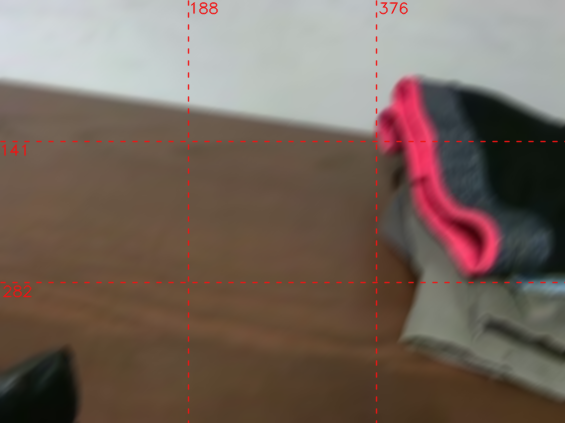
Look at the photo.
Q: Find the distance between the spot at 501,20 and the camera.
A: About 52.9 centimeters.
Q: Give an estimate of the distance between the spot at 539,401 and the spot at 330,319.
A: About 13.6 centimeters.
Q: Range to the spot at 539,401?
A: About 30.3 centimeters.
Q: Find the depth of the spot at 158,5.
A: About 57.7 centimeters.
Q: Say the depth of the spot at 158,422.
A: About 27.9 centimeters.
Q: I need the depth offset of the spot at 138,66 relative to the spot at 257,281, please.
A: About 23.8 centimeters.
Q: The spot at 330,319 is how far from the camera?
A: About 35.2 centimeters.
